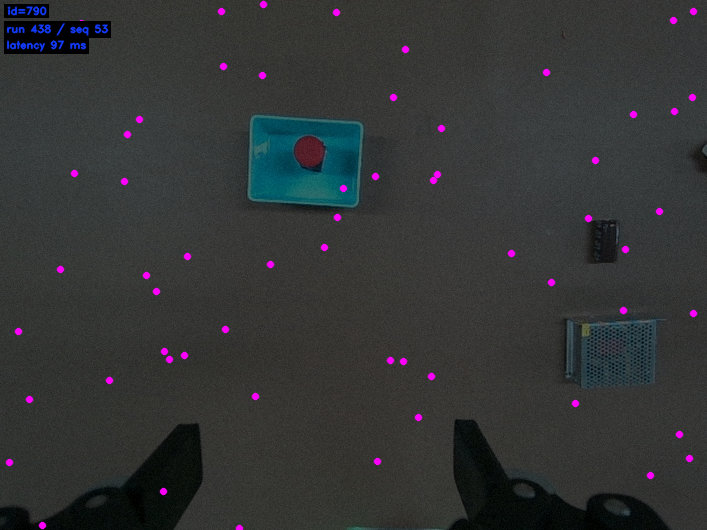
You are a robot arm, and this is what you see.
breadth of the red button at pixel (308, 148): 4cm
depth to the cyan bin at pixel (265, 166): 60cm
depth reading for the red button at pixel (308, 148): 53cm
